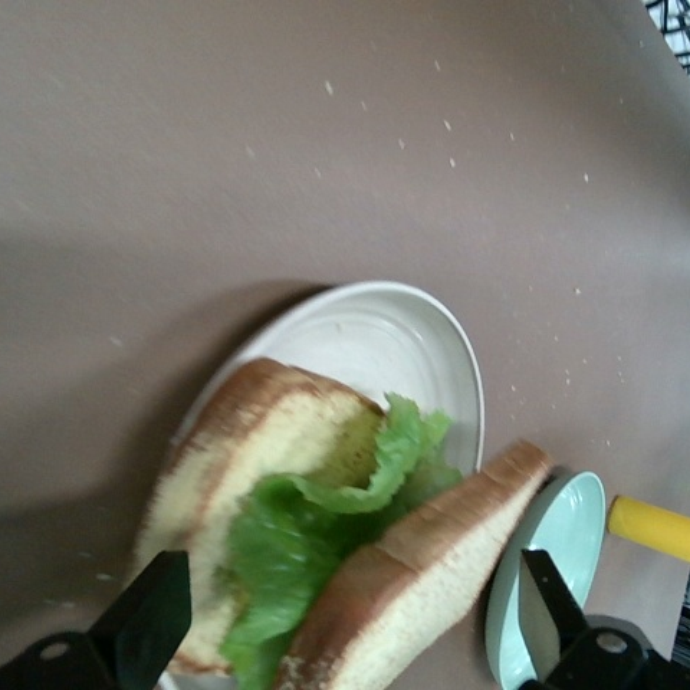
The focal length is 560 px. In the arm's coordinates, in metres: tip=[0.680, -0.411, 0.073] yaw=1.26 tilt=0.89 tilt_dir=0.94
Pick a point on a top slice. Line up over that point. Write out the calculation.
Top slice: pixel (421, 569)
Spot straight below the gripper: (288, 521)
Offset right in the picture ≈ 0.022 m
Offset up in the picture ≈ -0.014 m
Picture right, in the arm's axes = (cos(yaw), sin(yaw)) = (cos(1.26), sin(1.26)) = (0.306, 0.952)
Picture up, in the arm's axes = (-sin(yaw), cos(yaw)) = (-0.952, 0.306)
Move = offset right × picture right + offset up × picture up = 0.022 × (0.306, 0.952) + (-0.014) × (-0.952, 0.306) = (0.020, 0.017) m
Goal = tip + move = (0.680, -0.411) + (0.020, 0.017) = (0.700, -0.394) m
Distance to move = √(0.020² + 0.017²) = 0.026 m
Lined up before moving (within 0.02 m)? 0.026 ≥ 0.02, so no
